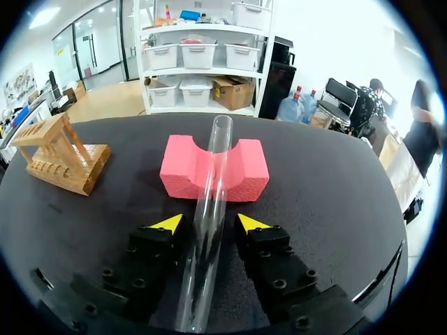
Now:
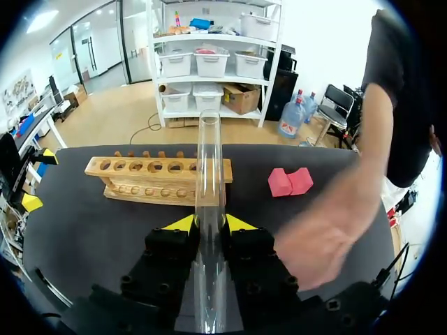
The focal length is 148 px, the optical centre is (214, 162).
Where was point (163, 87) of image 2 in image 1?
[148, 80]
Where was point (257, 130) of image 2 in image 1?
hidden
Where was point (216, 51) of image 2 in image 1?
[203, 41]
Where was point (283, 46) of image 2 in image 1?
[279, 38]
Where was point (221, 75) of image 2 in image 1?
[208, 67]
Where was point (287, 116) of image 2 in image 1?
[283, 113]
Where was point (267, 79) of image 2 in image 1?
[260, 71]
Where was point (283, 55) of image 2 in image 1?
[279, 48]
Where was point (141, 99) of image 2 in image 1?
[135, 95]
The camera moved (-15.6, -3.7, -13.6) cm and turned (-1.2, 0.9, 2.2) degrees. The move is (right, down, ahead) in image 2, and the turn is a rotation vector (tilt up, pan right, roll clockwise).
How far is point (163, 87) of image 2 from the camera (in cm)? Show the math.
Match in image 1: (148, 80)
Lens distortion: too large to triangulate
Depth ≈ 120.8 cm
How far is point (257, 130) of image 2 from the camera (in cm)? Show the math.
Match in image 1: hidden, so can't triangulate
Depth ≈ 162.8 cm
